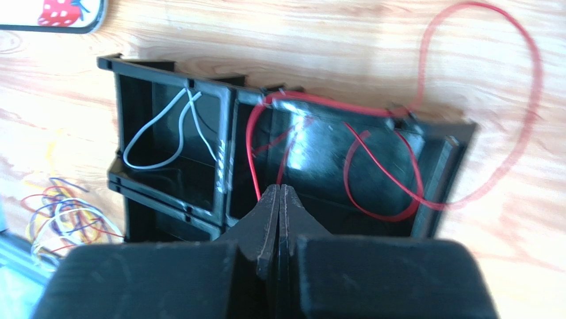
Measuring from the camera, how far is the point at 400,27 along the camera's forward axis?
0.23m

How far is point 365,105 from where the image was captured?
0.26m

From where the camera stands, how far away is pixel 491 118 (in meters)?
0.23

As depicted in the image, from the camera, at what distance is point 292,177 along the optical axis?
30.1cm

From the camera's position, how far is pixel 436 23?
220 mm

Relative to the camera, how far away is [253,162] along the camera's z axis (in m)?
0.28

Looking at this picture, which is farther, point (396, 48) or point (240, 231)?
point (396, 48)

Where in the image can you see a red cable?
(392, 178)

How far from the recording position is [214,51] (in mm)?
294

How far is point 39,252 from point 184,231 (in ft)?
1.30

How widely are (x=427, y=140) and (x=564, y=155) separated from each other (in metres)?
0.10

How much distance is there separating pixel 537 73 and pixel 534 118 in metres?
0.03

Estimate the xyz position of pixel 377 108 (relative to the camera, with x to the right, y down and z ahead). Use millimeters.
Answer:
(88, -44, 254)

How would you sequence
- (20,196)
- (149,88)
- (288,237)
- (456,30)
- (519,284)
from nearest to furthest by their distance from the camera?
(288,237) → (456,30) → (519,284) → (149,88) → (20,196)

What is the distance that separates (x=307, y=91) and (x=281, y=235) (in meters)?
0.21

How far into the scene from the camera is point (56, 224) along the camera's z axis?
49.8cm

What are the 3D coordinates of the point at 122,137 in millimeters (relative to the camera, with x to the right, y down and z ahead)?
(-176, -24, 318)

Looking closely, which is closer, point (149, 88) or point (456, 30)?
point (456, 30)
